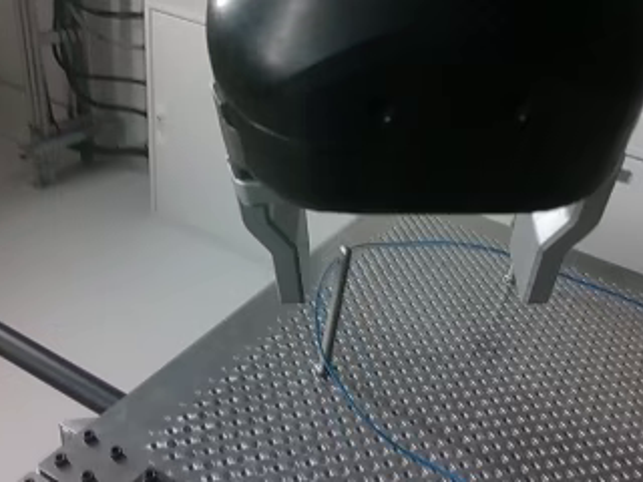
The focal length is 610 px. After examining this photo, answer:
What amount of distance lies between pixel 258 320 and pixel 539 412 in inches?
12.73

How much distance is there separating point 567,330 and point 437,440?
280 millimetres

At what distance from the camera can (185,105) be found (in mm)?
1854

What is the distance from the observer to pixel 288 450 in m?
0.550

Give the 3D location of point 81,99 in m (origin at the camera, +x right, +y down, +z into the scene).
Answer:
(-0.835, -0.494, 2.233)

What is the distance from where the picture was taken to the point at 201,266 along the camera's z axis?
6.293 feet

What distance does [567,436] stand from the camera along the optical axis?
0.600 m

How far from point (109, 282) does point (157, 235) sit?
27.7 cm

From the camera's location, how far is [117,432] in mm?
547

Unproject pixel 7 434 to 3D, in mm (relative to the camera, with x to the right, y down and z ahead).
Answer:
(-667, 414, 1347)

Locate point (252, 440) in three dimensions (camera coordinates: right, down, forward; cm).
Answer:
(-6.2, 18.1, 55.4)

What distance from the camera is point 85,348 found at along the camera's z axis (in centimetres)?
156.5

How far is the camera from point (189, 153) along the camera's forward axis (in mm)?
1921

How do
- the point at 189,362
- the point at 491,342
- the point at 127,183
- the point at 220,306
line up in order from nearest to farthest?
the point at 189,362, the point at 491,342, the point at 220,306, the point at 127,183

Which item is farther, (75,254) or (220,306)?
(75,254)

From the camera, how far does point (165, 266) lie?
189.6cm

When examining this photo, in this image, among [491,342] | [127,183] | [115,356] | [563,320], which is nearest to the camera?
[491,342]

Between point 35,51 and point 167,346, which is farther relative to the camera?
point 35,51

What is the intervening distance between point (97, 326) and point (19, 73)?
1386 millimetres

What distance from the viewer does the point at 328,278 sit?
788mm

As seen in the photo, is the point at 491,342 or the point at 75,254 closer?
the point at 491,342

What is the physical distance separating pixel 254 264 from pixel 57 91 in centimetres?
95.5

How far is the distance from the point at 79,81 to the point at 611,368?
2021 mm
